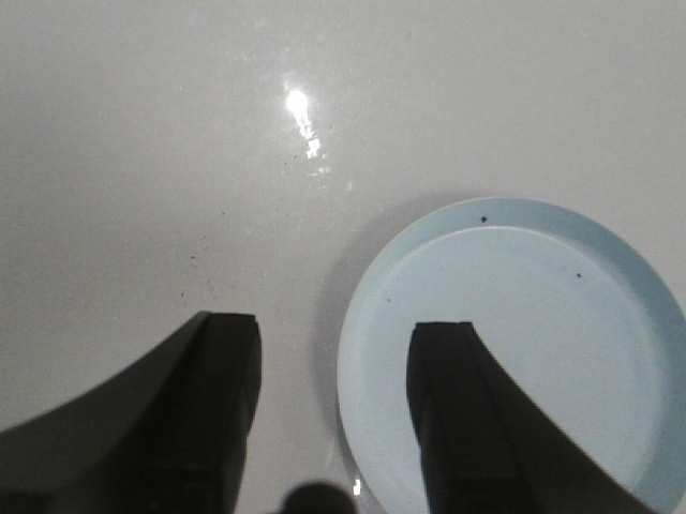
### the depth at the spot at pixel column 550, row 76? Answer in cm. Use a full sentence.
From where the picture was taken, the spot at pixel column 550, row 76 is about 32.0 centimeters away.

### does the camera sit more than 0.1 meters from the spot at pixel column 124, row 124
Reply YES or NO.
YES

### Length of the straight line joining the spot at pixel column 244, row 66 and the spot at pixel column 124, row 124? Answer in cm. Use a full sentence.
The actual distance between the spot at pixel column 244, row 66 and the spot at pixel column 124, row 124 is close to 7.5 centimeters.

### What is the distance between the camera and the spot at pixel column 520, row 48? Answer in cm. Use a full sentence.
In camera coordinates, the spot at pixel column 520, row 48 has a depth of 32.3 centimeters.

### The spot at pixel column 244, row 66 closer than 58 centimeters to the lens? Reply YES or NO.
YES

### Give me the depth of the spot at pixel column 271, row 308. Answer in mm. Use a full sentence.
The range from the camera to the spot at pixel column 271, row 308 is 274 millimeters.

